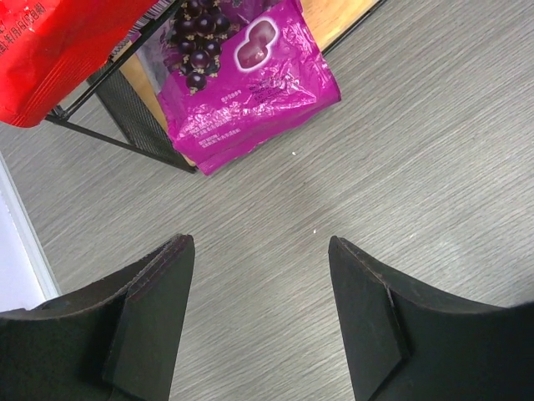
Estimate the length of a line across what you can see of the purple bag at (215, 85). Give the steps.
Actual size ≈ 12.1 cm
Edges: (162, 110), (313, 41)
Apparent size = √((313 − 162)² + (110 − 41)²) = 166 px
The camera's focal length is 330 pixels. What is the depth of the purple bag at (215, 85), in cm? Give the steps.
Depth = focal length × actual size / apparent size = 330 × 12.1 / 166 = 24.1 cm
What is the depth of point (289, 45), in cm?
22.9
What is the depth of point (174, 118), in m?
0.244
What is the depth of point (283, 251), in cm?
29.6
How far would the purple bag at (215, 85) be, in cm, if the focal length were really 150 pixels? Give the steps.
Depth = focal length × actual size / apparent size = 150 × 12.1 / 166 = 10.9 cm
